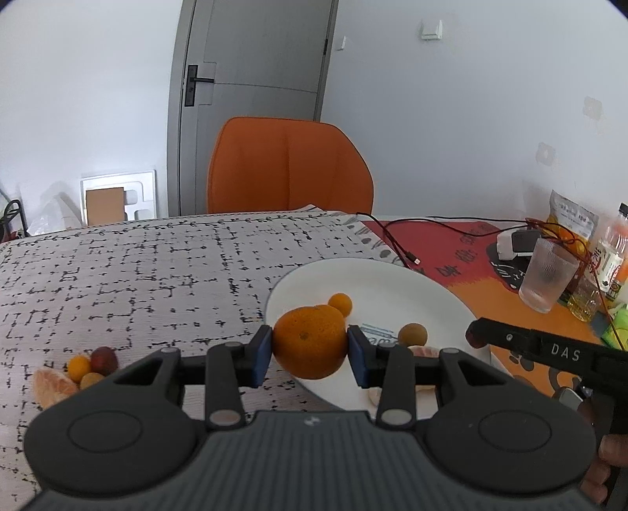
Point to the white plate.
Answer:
(377,283)

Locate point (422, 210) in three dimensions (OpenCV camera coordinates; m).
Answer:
(0.409, -0.193, 1.008)

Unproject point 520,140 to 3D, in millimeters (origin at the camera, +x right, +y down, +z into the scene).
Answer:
(572, -333, 596)

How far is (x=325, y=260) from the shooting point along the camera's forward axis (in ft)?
1.016

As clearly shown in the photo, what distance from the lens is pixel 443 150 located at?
0.869 m

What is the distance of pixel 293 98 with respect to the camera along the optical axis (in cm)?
148.7

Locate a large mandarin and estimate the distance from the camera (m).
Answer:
(310,334), 0.127 m

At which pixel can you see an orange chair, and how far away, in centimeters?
(291, 173), 76.6 centimeters

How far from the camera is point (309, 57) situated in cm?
138.1

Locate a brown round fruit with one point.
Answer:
(412, 335)

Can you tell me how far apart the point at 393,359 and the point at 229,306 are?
0.218 meters

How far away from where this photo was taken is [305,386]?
17.2cm

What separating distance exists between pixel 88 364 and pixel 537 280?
0.555m

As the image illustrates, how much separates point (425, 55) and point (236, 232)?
984mm

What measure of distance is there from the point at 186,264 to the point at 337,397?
234mm

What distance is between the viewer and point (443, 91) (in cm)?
80.3

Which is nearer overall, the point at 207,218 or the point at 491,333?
the point at 491,333

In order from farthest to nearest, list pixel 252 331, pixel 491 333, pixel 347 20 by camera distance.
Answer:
1. pixel 347 20
2. pixel 252 331
3. pixel 491 333

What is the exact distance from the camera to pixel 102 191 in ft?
4.093

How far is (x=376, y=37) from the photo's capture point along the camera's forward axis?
1.028 metres

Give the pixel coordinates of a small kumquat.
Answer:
[340, 303]

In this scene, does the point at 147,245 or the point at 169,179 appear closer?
the point at 147,245
